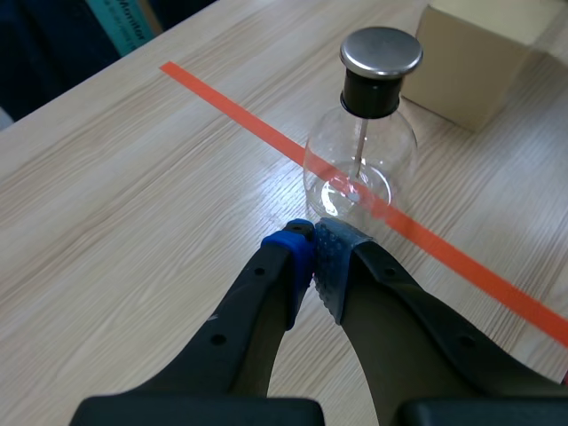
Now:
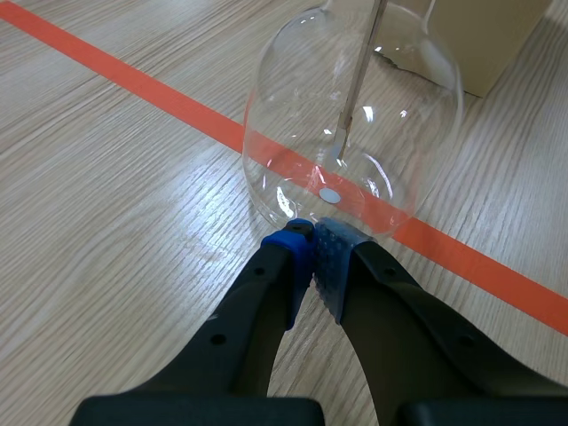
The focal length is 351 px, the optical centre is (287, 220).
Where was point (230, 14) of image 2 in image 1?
[306, 66]
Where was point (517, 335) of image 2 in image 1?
[448, 285]
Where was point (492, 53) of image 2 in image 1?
[479, 106]
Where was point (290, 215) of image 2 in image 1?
[329, 208]
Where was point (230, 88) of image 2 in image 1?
[301, 124]
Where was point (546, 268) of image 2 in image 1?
[481, 251]
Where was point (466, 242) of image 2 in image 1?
[433, 231]
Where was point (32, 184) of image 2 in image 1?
[192, 180]
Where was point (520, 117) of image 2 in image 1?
[502, 149]
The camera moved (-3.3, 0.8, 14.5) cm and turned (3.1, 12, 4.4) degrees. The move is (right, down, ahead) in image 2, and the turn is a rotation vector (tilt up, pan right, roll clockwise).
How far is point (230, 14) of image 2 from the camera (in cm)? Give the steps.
In image 1: (306, 66)
Lens distortion: small
With the camera's turn undone = (306, 66) rotated by (-3.1, -12, -4.4) degrees = (221, 88)
Disparity in y = 88 - 14 = 74 px
Pixels from centre = 88 - 220 = -132 px
Depth = (focal length * move down - pixels from centre * move ahead) / disparity = (351 * 0.8 - (-132) * 14.5) / 74 = (280.8 - (-1914)) / 74 = 2194.8 / 74 = 29.7 cm
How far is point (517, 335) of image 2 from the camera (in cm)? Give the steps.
In image 1: (448, 285)
Lens distortion: small
With the camera's turn undone = (448, 285) rotated by (-3.1, -12, -4.4) degrees = (372, 290)
Disparity in x = 372 - 517 = -145 px
Pixels from centre = 372 - 287 = 85 px
Depth = (focal length * move right - pixels from centre * move ahead) / disparity = (351 * (-3.3) - 85 * 14.5) / (-145) = (-1158.3 - 1232.5) / (-145) = -2390.8 / (-145) = 16.5 cm
